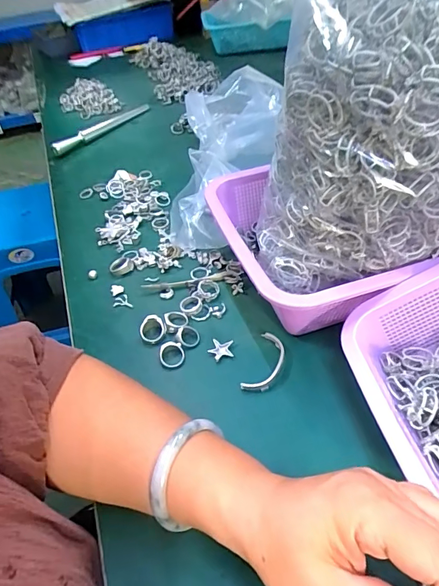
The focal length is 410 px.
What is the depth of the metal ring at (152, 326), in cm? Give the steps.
Edges: (153, 314), (153, 344)
True size ≈ 3.1 cm
Size in the image = 344 − 314 = 30 px
Distance = focal length × true size / size in the image = 410 × 3.1 / 30 = 42.4 cm
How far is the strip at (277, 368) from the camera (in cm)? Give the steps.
Edges: (273, 334), (249, 392)
True size ≈ 5.7 cm
Size in the image = √((273 − 249)² + (392 − 334)²) = 63 px
Distance = focal length × true size / size in the image = 410 × 5.7 / 63 = 37.1 cm
